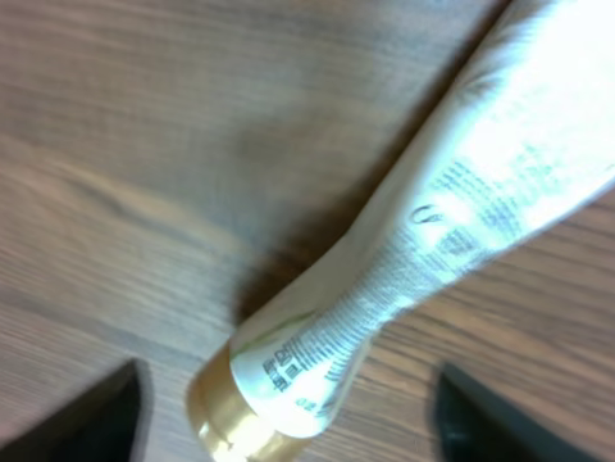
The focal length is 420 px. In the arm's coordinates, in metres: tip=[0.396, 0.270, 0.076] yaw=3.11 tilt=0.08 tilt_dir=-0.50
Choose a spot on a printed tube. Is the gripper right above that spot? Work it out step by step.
Printed tube: at (419, 244)
Going straight down, the gripper lands at: (302, 239)
Gap right in the image ≈ 0.038 m
Gap up in the image ≈ 0.015 m
Image right, in the arm's axes = (cos(yaw), sin(yaw)) = (cos(3.11), sin(3.11)) = (-1.000, 0.032)
Image up, in the arm's axes = (-sin(yaw), cos(yaw)) = (-0.032, -1.000)
Move = gap right · image right + gap up · image up = 0.038 · (-1.000, 0.032) + 0.015 · (-0.032, -1.000) = (-0.038, -0.014) m
Goal = tip + move = (0.396, 0.270) + (-0.038, -0.014) = (0.358, 0.256) m
Distance to move = √((-0.038)² + (-0.014)²) = 0.040 m
Lined up (within 0.02 m)? 0.040 ≥ 0.02, so no
